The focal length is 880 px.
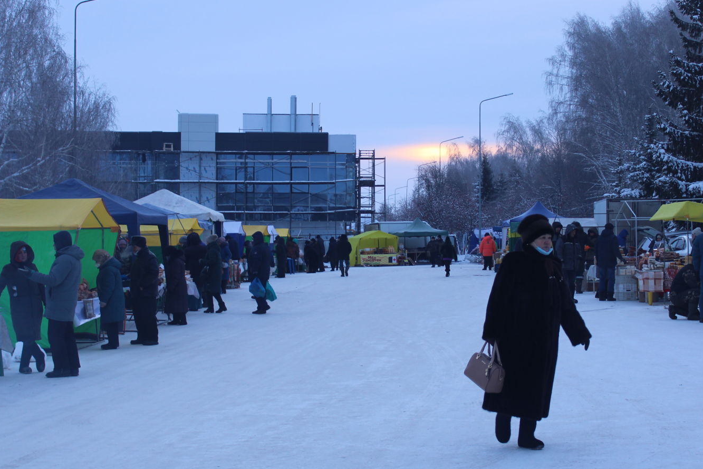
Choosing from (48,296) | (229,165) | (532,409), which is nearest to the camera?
(532,409)

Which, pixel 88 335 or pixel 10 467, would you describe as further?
pixel 88 335

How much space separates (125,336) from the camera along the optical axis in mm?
15629

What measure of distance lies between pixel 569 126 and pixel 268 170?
29.9 m

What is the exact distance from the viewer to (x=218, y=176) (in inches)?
2865

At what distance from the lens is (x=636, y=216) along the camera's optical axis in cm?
2989

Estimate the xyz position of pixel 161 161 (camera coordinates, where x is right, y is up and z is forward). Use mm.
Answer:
(-15396, 5955, 72687)

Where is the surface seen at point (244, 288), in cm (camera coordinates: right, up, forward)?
(-375, -191, 3125)

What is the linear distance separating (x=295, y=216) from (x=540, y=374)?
66.9 m

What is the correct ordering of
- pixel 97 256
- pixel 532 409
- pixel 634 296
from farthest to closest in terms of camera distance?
pixel 634 296 → pixel 97 256 → pixel 532 409

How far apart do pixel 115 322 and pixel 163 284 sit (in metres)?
4.46

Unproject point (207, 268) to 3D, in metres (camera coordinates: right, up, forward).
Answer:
(-3.23, -0.76, 20.03)

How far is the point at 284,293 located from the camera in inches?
1089

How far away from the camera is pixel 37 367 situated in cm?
1129

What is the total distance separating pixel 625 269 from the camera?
21487mm

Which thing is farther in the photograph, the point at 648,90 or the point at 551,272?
the point at 648,90

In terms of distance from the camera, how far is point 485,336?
632cm

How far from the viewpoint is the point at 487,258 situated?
1572 inches

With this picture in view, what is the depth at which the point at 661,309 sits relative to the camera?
62.0 feet

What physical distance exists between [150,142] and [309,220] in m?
14.9

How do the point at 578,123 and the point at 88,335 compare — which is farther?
the point at 578,123

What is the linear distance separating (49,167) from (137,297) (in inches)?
831

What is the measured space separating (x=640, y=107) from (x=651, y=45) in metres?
3.18
